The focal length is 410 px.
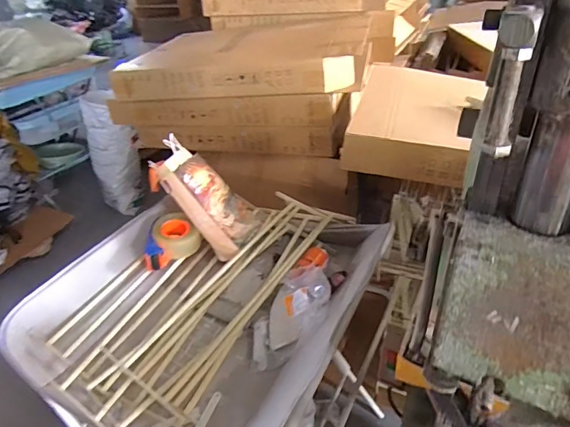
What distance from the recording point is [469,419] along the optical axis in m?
0.39

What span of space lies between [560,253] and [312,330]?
676 mm

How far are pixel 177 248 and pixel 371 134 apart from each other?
619 mm

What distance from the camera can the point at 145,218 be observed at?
1.14 metres

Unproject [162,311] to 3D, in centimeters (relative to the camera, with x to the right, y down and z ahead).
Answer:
(-31.0, 24.4, 101.9)

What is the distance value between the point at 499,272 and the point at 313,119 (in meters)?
1.18

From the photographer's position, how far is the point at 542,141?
0.790 feet

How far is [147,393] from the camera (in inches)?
32.91

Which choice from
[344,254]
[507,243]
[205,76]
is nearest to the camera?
[507,243]

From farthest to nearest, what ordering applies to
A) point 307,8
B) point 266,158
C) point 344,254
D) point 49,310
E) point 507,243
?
point 307,8, point 266,158, point 344,254, point 49,310, point 507,243

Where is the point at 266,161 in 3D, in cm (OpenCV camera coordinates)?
(-7.4, -19.7, 155.2)

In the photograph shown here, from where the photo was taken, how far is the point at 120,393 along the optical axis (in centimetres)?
84.7

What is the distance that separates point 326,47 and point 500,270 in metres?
1.25

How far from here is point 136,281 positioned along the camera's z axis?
3.410 ft

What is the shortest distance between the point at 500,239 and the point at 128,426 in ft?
2.60

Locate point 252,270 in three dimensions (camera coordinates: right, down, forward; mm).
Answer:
(-94, 158, 1156)

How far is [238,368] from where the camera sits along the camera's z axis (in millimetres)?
896

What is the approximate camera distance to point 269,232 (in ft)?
3.95

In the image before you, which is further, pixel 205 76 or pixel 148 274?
pixel 205 76

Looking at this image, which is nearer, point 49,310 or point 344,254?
point 49,310

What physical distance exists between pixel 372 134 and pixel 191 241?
0.59 meters

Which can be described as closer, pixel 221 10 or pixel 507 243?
pixel 507 243

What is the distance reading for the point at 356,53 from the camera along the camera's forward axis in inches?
50.75
